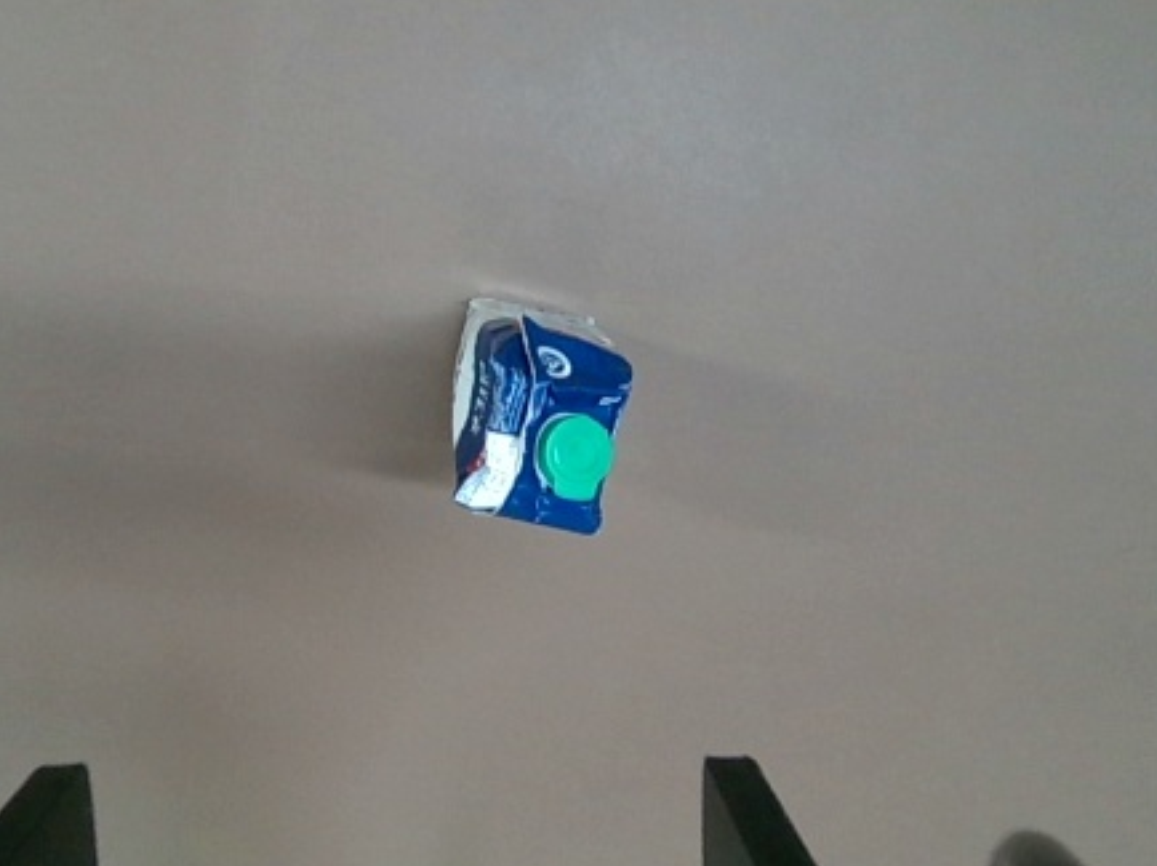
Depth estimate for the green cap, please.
43.3 centimetres.
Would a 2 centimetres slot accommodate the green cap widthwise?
No.
